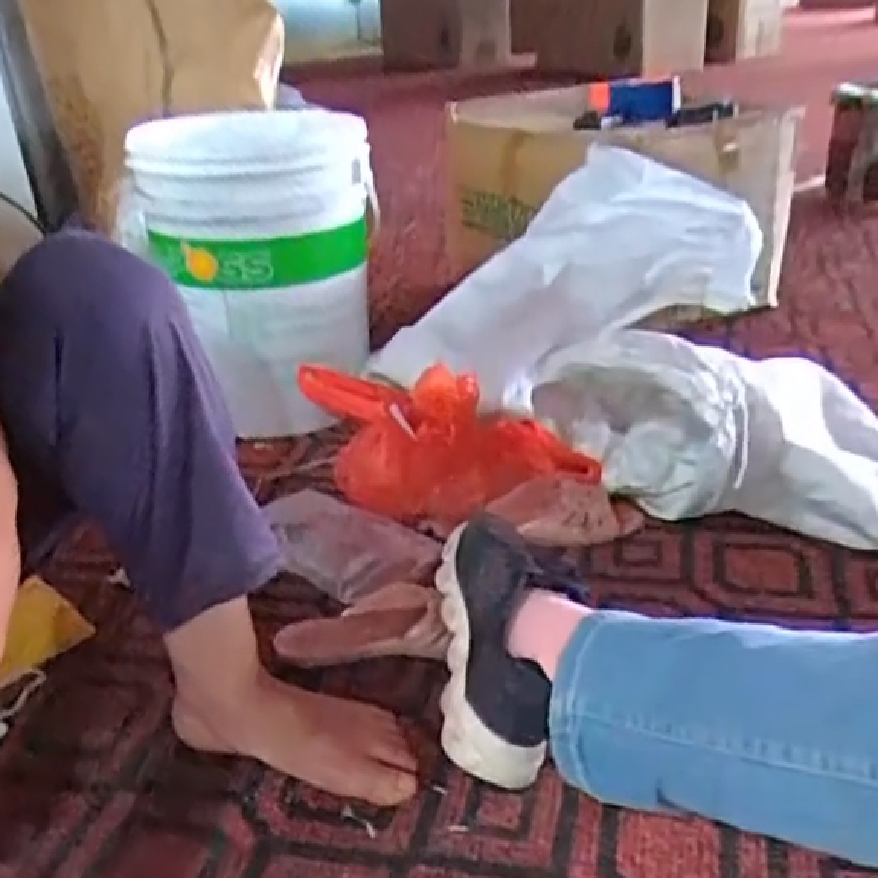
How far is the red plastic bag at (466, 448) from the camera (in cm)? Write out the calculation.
Opposite edges: (334, 465), (600, 465)
True size ≈ 29.5 cm
Apparent size = 600 - 334 = 266 px
Focal length ≈ 930 px
Distance from the camera = focal length · true size / apparent size = 930 · 29.5 / 266 = 103.1 cm
